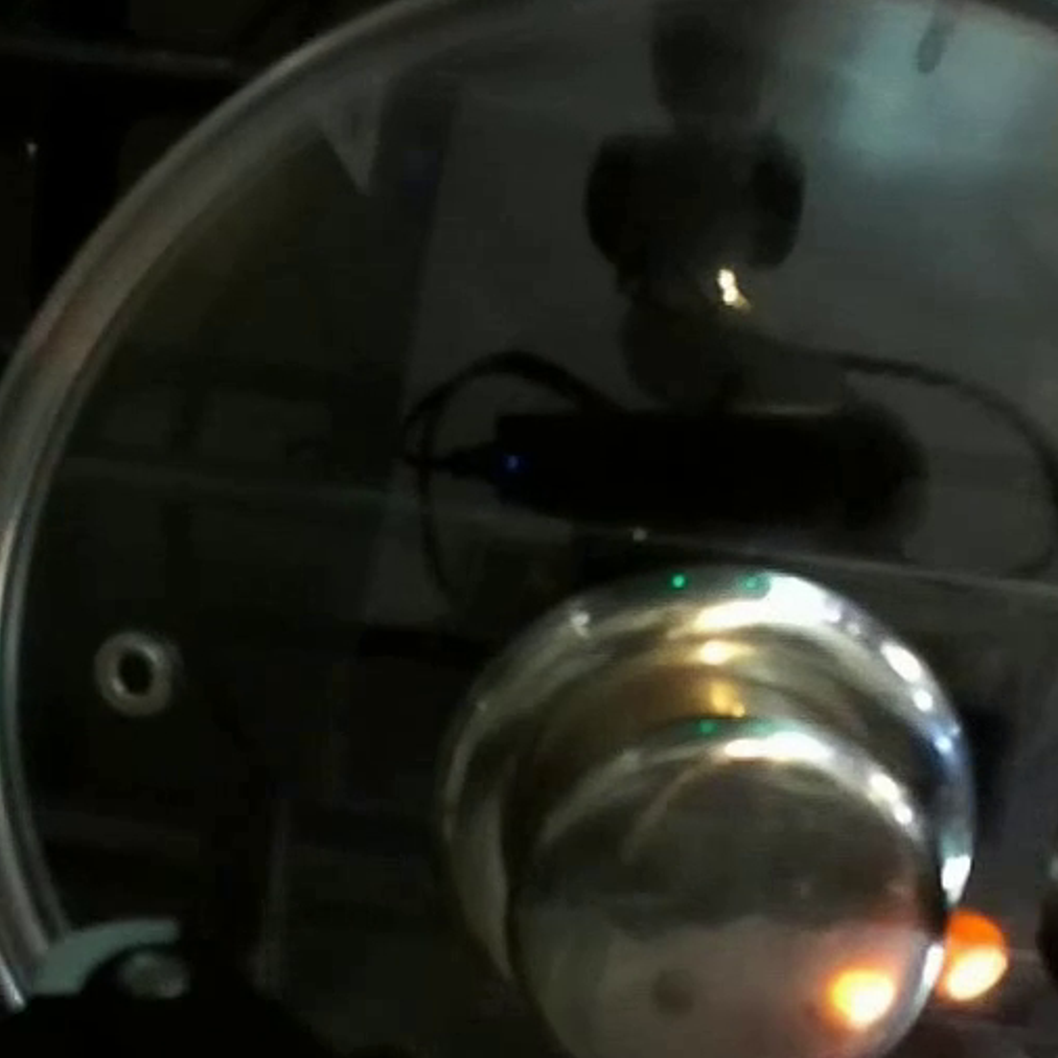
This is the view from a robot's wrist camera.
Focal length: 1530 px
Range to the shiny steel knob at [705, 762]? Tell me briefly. Looking through the camera, the shiny steel knob at [705, 762] is about 15.5 cm away.
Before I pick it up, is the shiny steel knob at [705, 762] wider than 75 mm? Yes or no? No
